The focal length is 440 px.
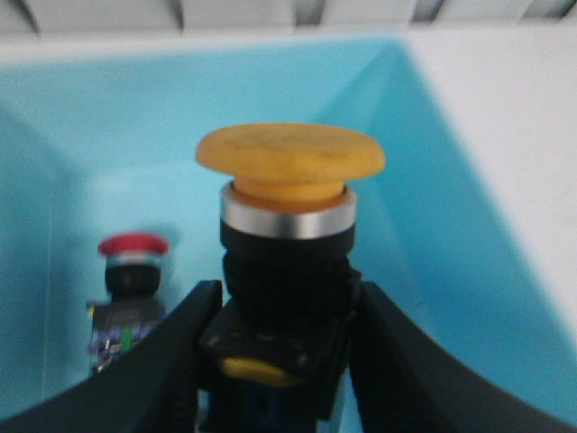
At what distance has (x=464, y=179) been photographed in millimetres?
223

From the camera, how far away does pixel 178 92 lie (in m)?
0.265

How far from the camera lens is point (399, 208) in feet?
0.952

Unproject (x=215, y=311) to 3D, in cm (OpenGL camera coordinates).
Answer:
(-1.6, -2.4, -9.9)

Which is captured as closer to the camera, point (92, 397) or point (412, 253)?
point (92, 397)

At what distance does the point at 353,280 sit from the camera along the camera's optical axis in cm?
10.5

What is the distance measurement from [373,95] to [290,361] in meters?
0.238

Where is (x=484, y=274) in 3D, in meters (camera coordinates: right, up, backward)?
(0.097, -0.033, -0.217)

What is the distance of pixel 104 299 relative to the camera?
26.9 cm

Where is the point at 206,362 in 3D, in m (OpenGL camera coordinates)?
(-0.016, -0.032, -0.091)

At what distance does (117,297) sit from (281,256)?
0.568 feet

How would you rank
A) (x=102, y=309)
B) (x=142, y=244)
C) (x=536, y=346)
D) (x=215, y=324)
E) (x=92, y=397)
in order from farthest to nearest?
(x=142, y=244), (x=102, y=309), (x=536, y=346), (x=215, y=324), (x=92, y=397)

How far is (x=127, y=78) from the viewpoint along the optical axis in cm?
24.8

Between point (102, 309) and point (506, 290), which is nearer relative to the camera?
point (506, 290)

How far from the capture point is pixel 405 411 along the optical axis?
7.1 cm

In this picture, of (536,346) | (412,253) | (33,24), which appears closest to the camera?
(536,346)

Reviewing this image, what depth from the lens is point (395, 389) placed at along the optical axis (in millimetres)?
77

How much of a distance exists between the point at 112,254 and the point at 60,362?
0.067 metres

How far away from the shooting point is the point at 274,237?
89 millimetres

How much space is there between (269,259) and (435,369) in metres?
0.036

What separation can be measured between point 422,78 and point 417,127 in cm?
2.7

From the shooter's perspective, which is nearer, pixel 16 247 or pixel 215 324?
pixel 215 324

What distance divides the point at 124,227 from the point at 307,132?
224 mm
